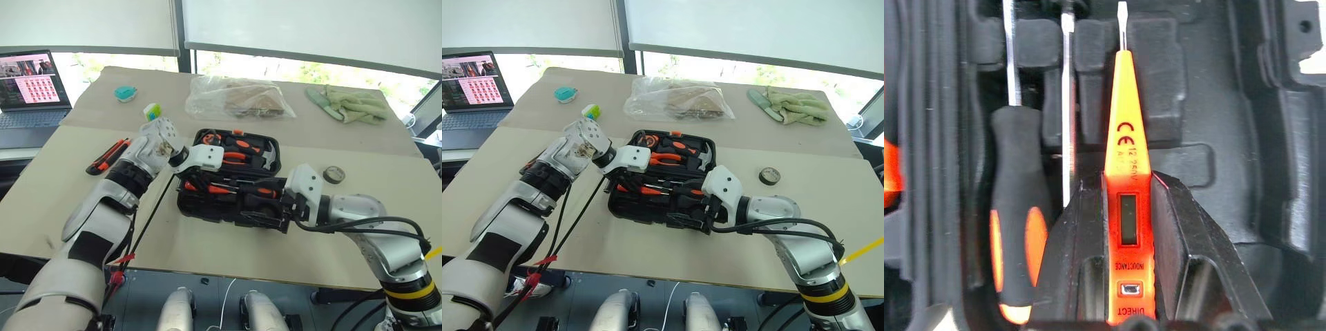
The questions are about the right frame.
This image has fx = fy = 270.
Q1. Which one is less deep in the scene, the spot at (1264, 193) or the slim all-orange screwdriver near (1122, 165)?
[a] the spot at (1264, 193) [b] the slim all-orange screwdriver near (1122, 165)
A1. b

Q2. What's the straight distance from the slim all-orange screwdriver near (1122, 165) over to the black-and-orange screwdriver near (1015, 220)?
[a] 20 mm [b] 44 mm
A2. b

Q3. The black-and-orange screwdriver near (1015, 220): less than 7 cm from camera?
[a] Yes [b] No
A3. b

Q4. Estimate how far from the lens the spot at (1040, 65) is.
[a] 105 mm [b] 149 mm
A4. a

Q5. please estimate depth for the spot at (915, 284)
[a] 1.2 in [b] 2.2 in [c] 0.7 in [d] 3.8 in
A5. d

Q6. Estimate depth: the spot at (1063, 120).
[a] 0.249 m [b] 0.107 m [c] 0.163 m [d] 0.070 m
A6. b

